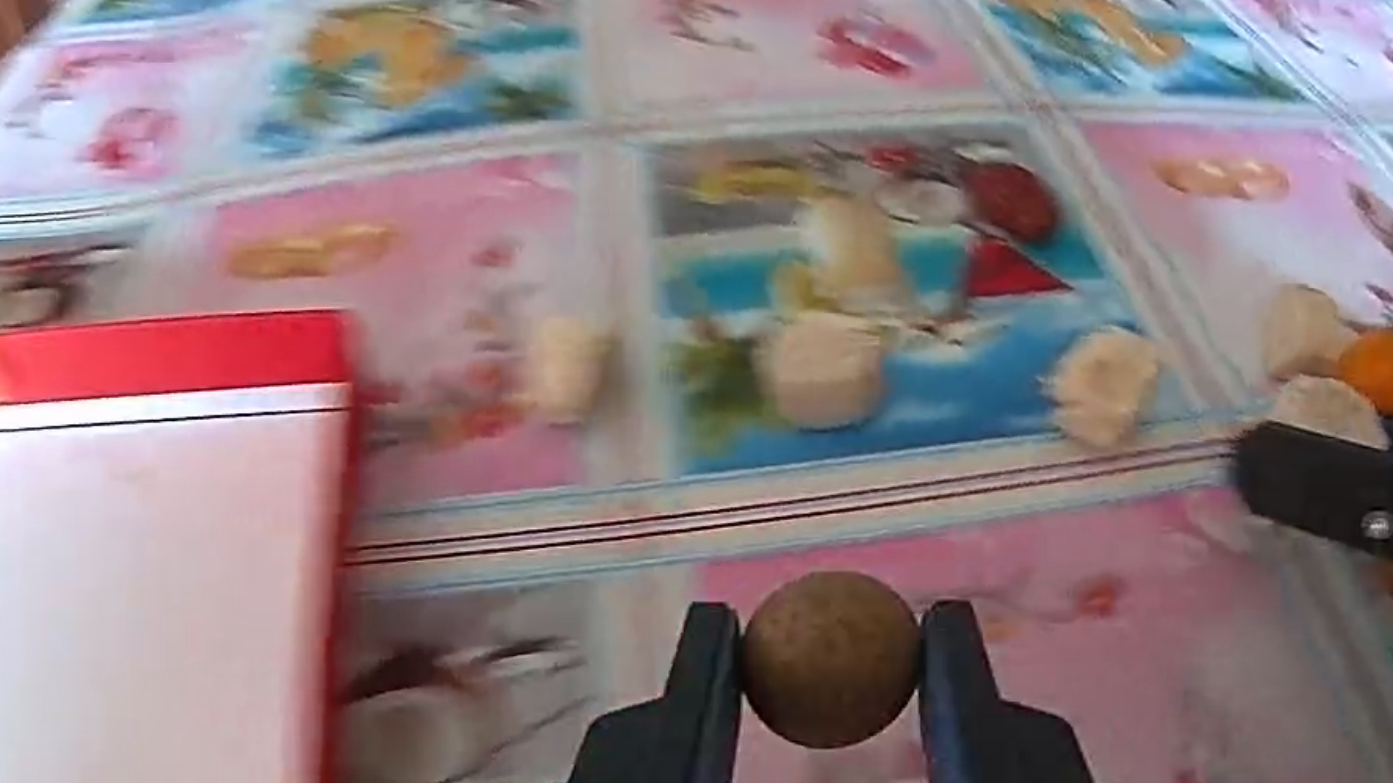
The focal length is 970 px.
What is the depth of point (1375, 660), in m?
0.181
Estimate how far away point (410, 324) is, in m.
0.231
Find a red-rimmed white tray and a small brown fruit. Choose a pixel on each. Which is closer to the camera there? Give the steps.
Red-rimmed white tray: at (71, 714), depth ≈ 14.2 cm
Small brown fruit: at (828, 658), depth ≈ 10.8 cm
Depths: 10.8 < 14.2
Closer: small brown fruit
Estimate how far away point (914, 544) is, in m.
0.197
